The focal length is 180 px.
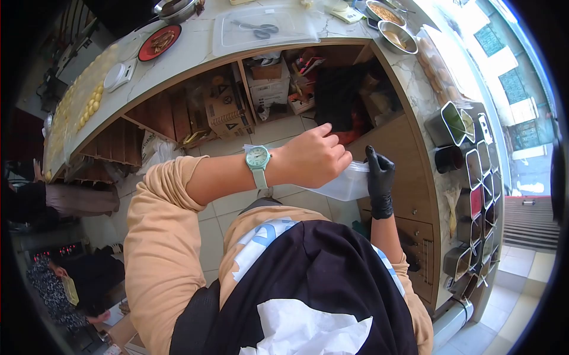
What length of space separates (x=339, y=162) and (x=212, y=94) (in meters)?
0.910

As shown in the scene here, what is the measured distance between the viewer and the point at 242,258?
0.646ft

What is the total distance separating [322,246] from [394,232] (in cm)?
19.9

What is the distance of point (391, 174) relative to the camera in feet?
0.998

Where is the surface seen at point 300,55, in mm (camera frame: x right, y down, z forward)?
(101, -817, 980)

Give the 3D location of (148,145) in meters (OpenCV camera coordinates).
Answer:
(-0.903, -0.234, 0.956)

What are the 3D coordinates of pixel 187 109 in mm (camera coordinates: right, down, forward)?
(-604, -449, 962)

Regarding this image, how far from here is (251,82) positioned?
2.999 feet

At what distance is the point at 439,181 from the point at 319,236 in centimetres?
59.9

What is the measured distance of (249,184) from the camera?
0.243 meters

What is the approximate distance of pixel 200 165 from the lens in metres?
0.228

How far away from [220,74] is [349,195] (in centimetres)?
97.0

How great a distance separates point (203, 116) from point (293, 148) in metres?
0.850

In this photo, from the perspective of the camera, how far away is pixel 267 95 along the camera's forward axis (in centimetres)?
106.2

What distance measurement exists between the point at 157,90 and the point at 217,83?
1.332 ft

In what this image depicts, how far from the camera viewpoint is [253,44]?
47.1 cm

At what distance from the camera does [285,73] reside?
900 mm

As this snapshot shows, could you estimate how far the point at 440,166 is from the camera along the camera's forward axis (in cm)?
47.7
